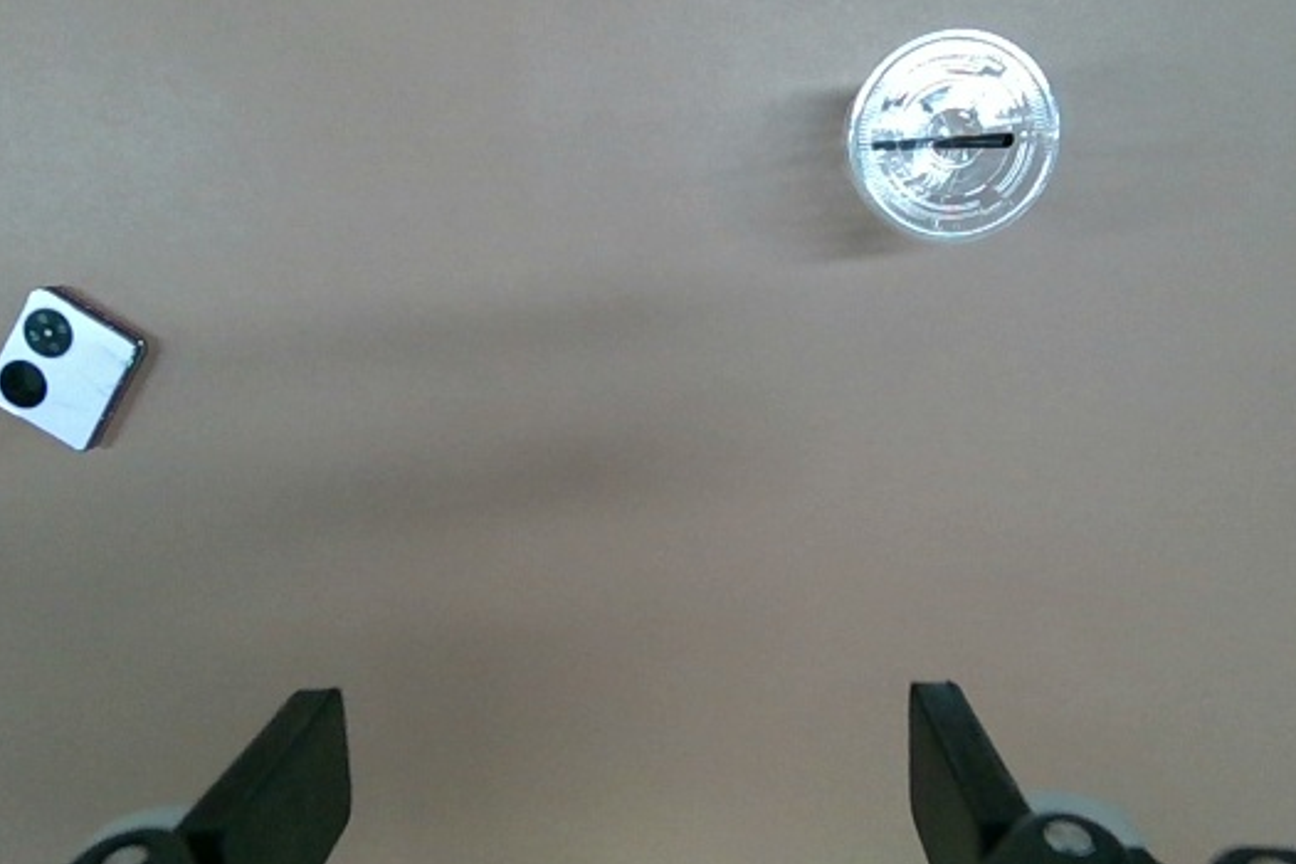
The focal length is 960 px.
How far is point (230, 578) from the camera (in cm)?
64.8
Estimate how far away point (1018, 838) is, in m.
0.106
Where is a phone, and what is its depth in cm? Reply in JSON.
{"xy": [65, 371], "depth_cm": 60.2}
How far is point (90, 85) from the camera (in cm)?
58.8
